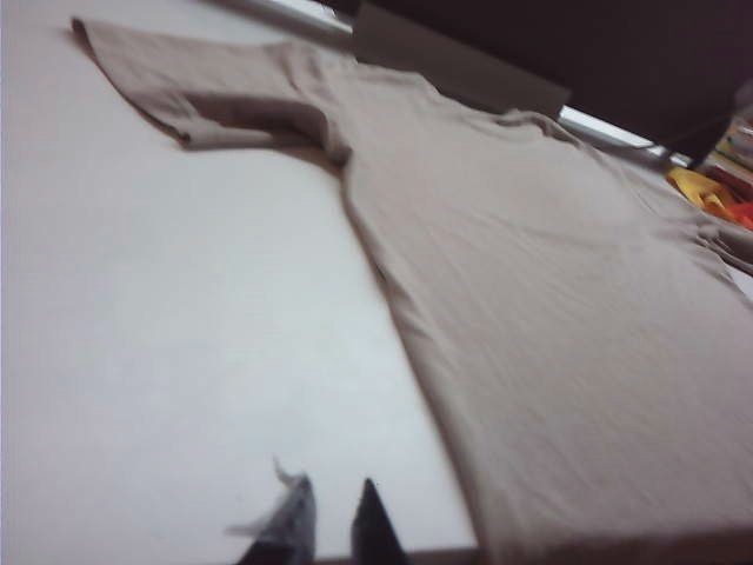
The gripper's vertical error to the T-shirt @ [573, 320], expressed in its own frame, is 144 mm down.
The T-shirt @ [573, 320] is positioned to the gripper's right.
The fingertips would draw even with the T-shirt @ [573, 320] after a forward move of 281 mm.
